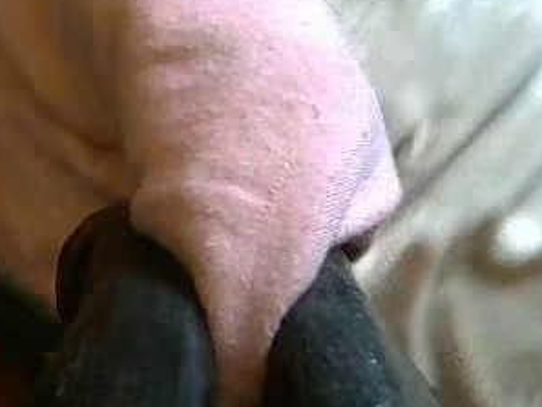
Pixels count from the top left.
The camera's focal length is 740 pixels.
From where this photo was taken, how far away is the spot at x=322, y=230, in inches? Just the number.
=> 3
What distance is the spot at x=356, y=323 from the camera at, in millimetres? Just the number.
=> 63
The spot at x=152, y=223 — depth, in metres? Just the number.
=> 0.07
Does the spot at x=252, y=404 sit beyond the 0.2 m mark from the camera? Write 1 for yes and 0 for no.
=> 0
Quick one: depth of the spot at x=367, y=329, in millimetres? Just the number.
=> 63
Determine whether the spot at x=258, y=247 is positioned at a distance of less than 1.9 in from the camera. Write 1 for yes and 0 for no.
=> 0
